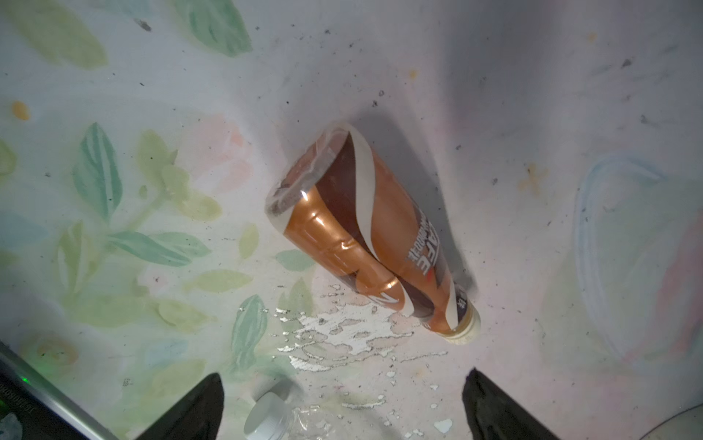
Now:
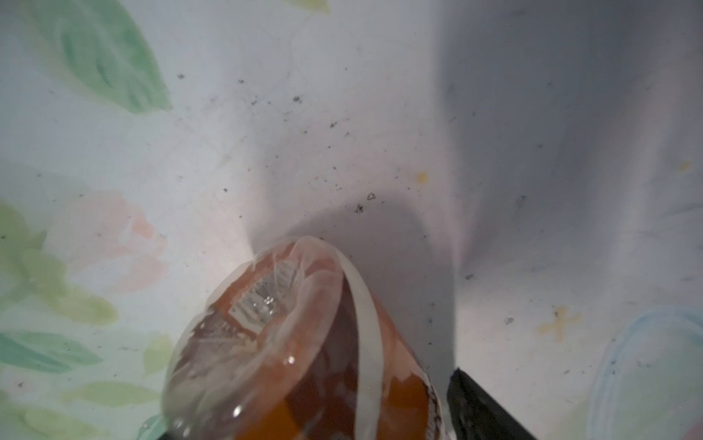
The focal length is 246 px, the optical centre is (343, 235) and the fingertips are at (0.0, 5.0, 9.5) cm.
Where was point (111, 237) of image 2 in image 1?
[217, 149]
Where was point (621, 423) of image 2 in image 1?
[606, 269]
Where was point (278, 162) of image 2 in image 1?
[319, 77]
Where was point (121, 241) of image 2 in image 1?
[224, 151]
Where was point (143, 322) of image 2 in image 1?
[238, 215]
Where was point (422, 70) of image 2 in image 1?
out of view
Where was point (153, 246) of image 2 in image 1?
[243, 151]
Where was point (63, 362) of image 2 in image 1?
[185, 256]
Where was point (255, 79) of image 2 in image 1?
[301, 22]
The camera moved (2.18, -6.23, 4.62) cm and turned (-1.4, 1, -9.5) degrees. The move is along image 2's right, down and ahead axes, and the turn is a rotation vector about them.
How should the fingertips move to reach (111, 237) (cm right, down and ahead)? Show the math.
In image 1: (217, 149)
Lens distortion: small, but non-square pixels can throw off triangulation
Depth by eye ≈ 9.3 cm
Right of the camera = (x − centre x) × depth ÷ focal length = (111 − 343) × 9.3 ÷ 246 = -8.8 cm
Down from the camera = (y − centre y) × depth ÷ focal length = (237 − 235) × 9.3 ÷ 246 = 0.1 cm
From the fingertips = (right, down, depth) − fingertips = (-8.8, 0.1, 9.3) − (0.0, 5.0, 9.5) = (-8.8, -4.9, -0.2) cm
Between the fingers? no
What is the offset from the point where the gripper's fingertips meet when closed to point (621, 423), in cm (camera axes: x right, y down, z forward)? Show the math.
In image 1: (606, 269)
Lens distortion: small, but non-square pixels can throw off triangulation
Depth by eye ≈ 17.0 cm
Right of the camera ≈ 19.4 cm
Down from the camera ≈ 12.1 cm
From the fingertips = (right, down, depth) − fingertips = (19.4, 12.1, 17.0) − (0.0, 5.0, 9.5) = (19.4, 7.1, 7.5) cm
Between the fingers? no
